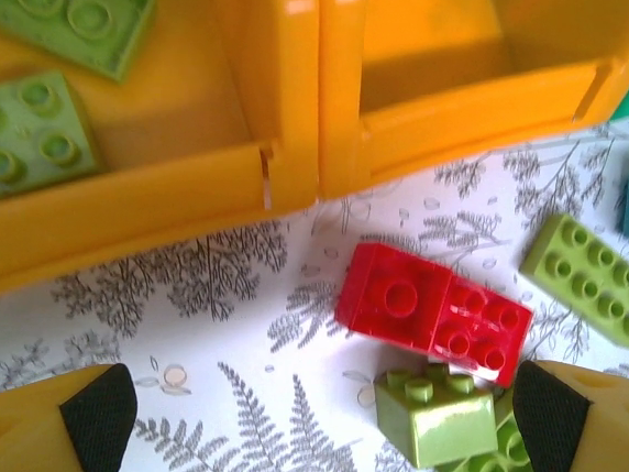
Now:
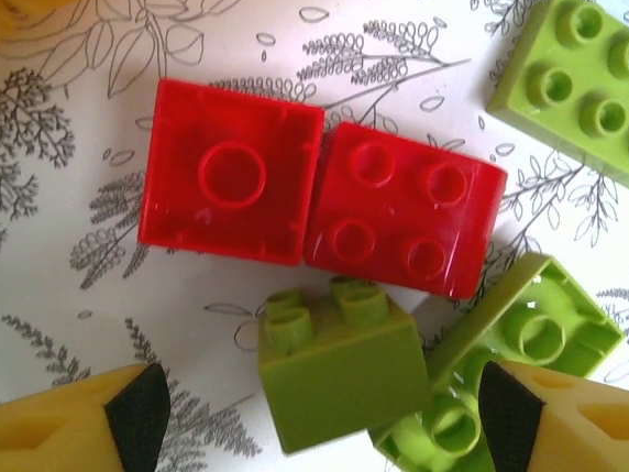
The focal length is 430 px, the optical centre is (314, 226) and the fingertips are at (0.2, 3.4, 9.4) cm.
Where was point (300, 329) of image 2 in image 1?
[428, 391]
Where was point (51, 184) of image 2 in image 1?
[267, 281]
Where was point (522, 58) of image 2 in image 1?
[544, 248]
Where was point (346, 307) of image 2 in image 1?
[451, 382]
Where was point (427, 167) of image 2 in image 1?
[498, 307]
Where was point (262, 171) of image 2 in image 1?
[415, 298]
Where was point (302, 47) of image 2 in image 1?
[423, 221]
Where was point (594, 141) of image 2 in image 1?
[579, 300]
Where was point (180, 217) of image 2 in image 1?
[370, 318]
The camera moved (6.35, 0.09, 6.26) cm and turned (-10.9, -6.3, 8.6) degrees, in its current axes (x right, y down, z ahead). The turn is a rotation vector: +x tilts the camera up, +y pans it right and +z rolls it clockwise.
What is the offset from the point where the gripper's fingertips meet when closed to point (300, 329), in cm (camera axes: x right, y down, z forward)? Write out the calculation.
In image 1: (428, 391)
Lens distortion: small
Without the rotation = (428, 391) rotated by (10.9, 6.3, -8.6) degrees = (491, 285)
Disparity in x = 491 - 300 = 191 px
Pixels from centre = 491 - 314 = 177 px
Depth = (focal length * move right - pixels from centre * move ahead) / disparity = (430 * 6.35 - 177 * 6.26) / 191 = (2730.5 - 1108.02) / 191 = 1622.48 / 191 = 8.5 cm
Right of the camera = (x - centre x) * depth / focal length = (300 - 314) * 8.5 / 430 = -0.3 cm
Down from the camera = (y - centre y) * depth / focal length = (329 - 226) * 8.5 / 430 = 2.0 cm
From the fingertips = (right, down, depth) - fingertips = (-0.3, 2.0, 8.5) - (0.2, 3.4, 9.4) = (-0.5, -1.4, -0.9) cm
Is that point where the fingertips would close? maybe
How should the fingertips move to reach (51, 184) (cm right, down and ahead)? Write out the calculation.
In image 1: (267, 281)
Lens distortion: small
Without the rotation = (267, 281) rotated by (10.9, 6.3, -8.6) degrees = (317, 202)
Disparity in x = 317 - 51 = 266 px
Pixels from centre = 317 - 314 = 3 px
Depth = (focal length * move right - pixels from centre * move ahead) / disparity = (430 * 6.35 - 3 * 6.26) / 266 = (2730.5 - 18.78) / 266 = 2711.72 / 266 = 10.2 cm
Right of the camera = (x - centre x) * depth / focal length = (51 - 314) * 10.2 / 430 = -6.2 cm
Down from the camera = (y - centre y) * depth / focal length = (184 - 226) * 10.2 / 430 = -1.0 cm
From the fingertips = (right, down, depth) - fingertips = (-6.2, -1.0, 10.2) - (0.2, 3.4, 9.4) = (-6.4, -4.4, 0.8) cm
Is that point where the fingertips would close? no
